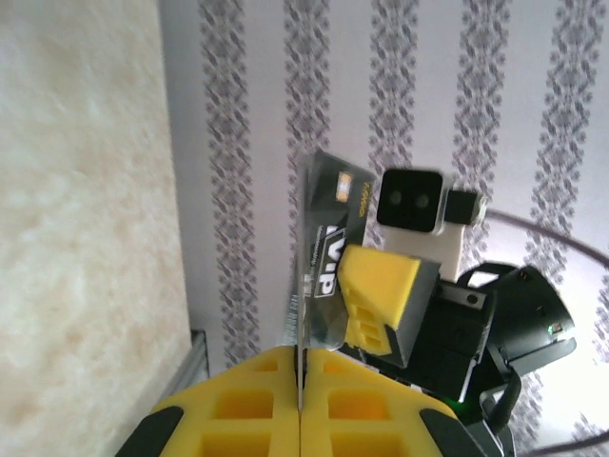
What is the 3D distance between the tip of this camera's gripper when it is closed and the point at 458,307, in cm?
15.4

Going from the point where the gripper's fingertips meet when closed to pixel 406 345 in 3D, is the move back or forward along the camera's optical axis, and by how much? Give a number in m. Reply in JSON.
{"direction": "forward", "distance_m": 0.088}

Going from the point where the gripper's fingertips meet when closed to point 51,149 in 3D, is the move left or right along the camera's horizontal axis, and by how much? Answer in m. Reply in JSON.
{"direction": "left", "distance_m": 0.208}

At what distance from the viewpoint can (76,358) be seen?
1.124 ft

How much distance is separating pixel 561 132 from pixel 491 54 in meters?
0.170

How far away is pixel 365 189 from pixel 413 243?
0.092 meters

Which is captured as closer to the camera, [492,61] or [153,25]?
[153,25]

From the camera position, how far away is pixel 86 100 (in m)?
0.358

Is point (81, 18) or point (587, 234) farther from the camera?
point (587, 234)

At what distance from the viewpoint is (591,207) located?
61.8cm

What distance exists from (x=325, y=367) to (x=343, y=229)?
0.290ft

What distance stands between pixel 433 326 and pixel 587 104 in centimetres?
58.5

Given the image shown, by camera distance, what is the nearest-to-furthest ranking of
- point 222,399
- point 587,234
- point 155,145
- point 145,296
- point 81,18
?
point 222,399, point 81,18, point 145,296, point 155,145, point 587,234

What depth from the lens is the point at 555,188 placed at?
0.614 metres

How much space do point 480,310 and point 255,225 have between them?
1.604 feet

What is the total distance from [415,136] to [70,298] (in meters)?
0.530

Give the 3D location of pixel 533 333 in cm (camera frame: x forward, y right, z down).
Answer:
(25.2, 16.0, 6.9)

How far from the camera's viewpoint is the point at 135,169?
45.7 centimetres

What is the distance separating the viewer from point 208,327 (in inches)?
28.12

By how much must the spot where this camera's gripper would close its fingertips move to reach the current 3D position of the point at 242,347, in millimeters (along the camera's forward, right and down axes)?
(627, -109, 190)

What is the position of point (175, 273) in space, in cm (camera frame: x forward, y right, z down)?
(58.0, -19.0, 6.5)

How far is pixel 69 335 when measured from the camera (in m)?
0.334

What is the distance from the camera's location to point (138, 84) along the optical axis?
0.464 metres

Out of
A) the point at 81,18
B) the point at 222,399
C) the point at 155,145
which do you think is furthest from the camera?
the point at 155,145

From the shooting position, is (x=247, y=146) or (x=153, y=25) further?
(x=247, y=146)

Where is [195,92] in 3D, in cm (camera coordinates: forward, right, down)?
(61.3, -16.9, -22.8)

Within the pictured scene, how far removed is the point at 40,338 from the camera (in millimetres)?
298
